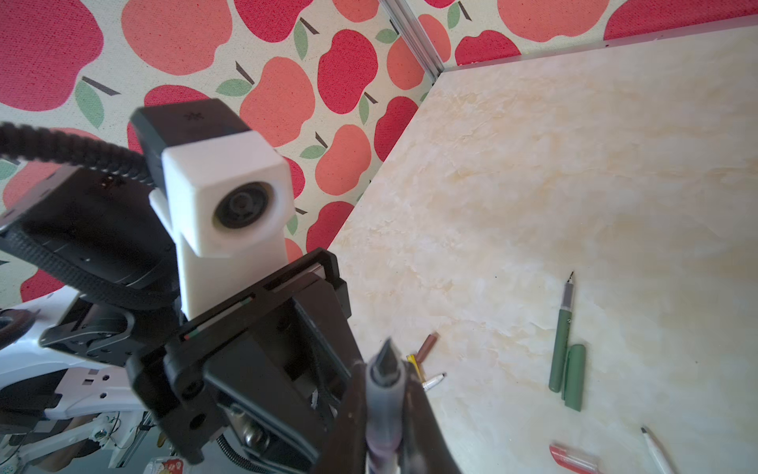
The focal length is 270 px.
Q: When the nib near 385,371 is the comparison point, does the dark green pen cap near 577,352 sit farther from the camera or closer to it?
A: Farther.
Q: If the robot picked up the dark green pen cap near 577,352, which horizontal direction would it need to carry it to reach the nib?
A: Left.
